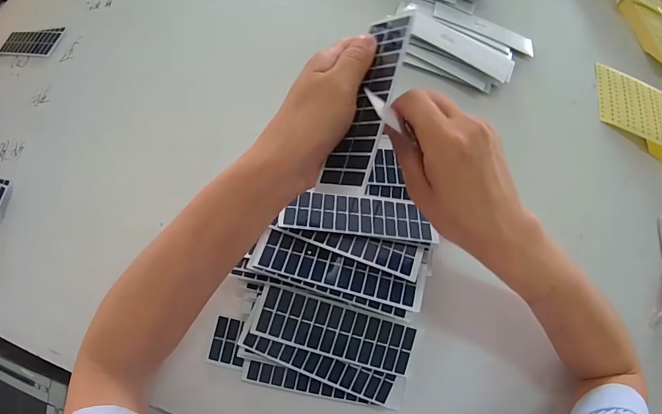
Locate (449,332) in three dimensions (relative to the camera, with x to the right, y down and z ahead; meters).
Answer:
(0.108, 0.110, 0.342)

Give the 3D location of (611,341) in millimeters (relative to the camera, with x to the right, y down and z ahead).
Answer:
(228, 97, 257)

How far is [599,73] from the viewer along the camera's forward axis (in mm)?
463

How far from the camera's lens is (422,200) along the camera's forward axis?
0.26 meters

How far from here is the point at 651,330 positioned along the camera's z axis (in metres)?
0.35

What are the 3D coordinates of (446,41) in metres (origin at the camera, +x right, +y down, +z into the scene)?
(0.129, -0.189, 0.418)

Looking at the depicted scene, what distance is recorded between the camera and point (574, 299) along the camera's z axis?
0.25 metres

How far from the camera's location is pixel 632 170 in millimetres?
414

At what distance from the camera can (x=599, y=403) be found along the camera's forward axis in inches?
9.21

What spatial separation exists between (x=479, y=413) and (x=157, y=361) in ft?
0.92

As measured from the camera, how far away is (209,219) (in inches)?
9.72

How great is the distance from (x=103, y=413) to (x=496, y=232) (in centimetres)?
28.2

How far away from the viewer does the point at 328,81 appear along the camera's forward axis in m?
0.24

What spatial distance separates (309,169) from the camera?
0.850 feet
